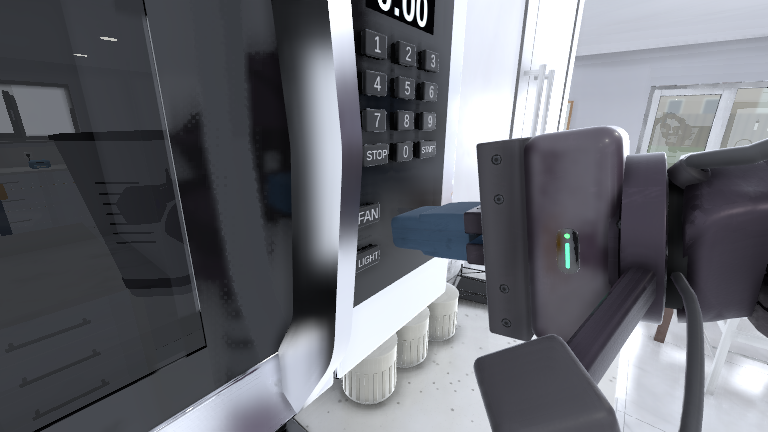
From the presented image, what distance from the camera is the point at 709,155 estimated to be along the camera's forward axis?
0.100 metres

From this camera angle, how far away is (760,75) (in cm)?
294.9

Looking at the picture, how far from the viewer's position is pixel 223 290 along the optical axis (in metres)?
0.162

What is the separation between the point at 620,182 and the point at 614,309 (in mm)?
50

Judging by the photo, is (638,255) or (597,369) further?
(638,255)

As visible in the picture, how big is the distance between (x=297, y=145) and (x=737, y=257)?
0.165m

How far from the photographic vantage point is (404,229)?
0.189m

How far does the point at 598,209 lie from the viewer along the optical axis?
0.118 meters

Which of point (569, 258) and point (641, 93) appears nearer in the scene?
point (569, 258)

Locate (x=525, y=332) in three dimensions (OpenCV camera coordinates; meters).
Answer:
(0.067, 0.055, 0.147)

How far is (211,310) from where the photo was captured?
0.159 metres

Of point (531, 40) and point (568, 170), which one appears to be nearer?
point (568, 170)

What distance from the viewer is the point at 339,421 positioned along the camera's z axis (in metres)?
0.732

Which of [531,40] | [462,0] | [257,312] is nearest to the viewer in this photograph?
[257,312]

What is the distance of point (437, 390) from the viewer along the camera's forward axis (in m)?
0.819

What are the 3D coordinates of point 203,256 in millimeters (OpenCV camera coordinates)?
(-87, 20, 151)

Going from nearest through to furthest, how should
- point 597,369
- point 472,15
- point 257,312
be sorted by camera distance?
point 597,369 < point 257,312 < point 472,15

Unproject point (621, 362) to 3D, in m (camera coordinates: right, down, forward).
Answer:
(1.655, 1.021, 2.179)

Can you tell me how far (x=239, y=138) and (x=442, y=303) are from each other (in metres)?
0.897

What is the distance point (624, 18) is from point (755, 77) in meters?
1.754

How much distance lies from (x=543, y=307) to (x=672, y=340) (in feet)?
10.688

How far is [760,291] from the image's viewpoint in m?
0.107

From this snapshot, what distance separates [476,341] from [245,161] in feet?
3.342
